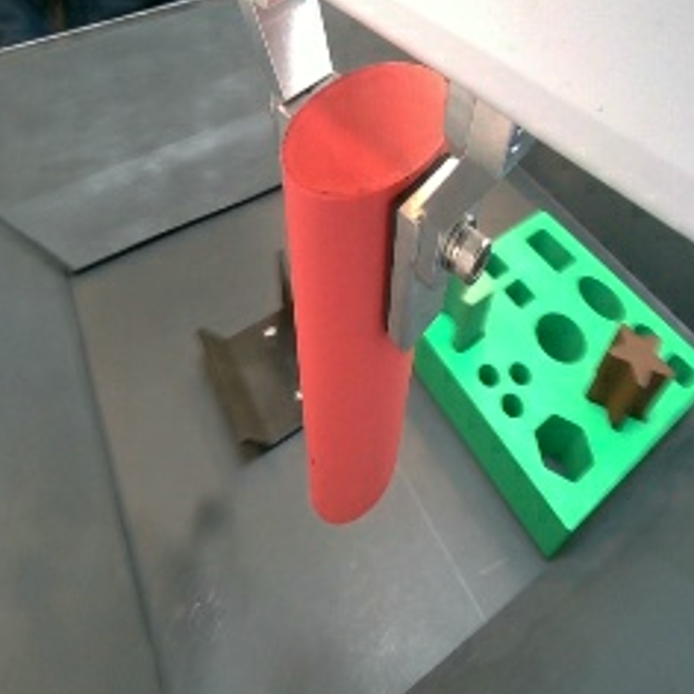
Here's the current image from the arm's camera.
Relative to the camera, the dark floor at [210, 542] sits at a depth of 16.2 inches.
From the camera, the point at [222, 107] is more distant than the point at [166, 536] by 8.3 inches.
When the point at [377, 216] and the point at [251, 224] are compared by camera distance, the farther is the point at [251, 224].
